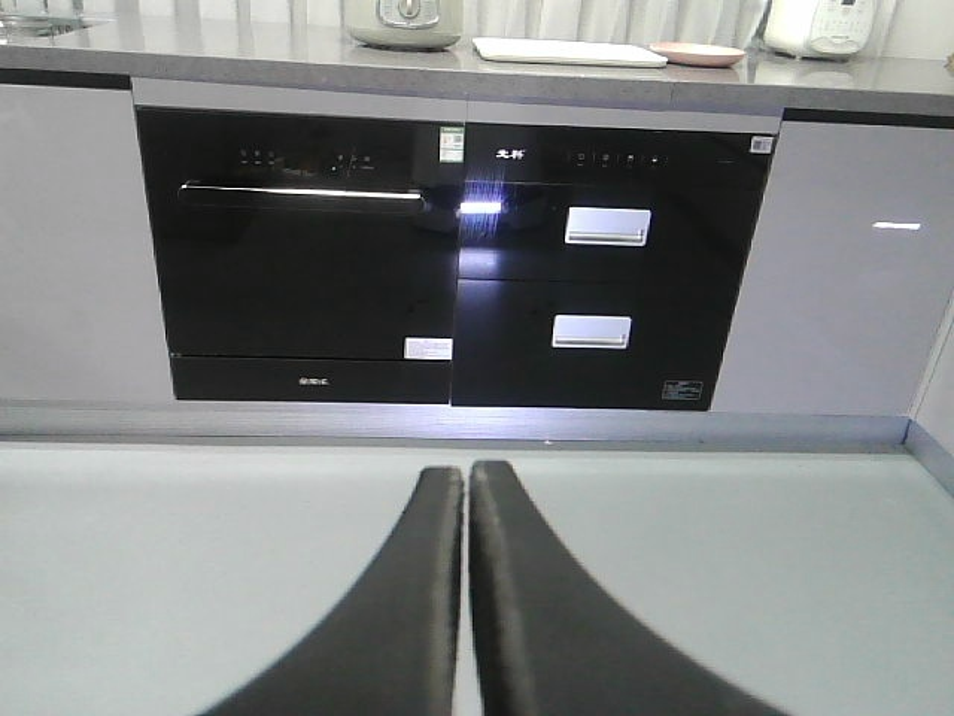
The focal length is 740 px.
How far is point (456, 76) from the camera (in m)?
1.30
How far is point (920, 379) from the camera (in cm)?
166.8
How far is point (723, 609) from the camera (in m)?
1.29
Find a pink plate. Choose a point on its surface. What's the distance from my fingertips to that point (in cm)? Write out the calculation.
Where the fingertips would meet: pixel (461, 510), depth ≈ 12.0 cm
Pink plate: pixel (683, 52), depth ≈ 149.9 cm
Ahead = object depth − fingertip depth = 149.9 − 12.0 = 137.9 cm
Right of the fingertips ≈ 45.1 cm
Down from the fingertips ≈ -58.2 cm
Total distance = √(ahead² + right² + down²) = √(137.9² + 45.1² + (-58.2)²) = 156.3 cm
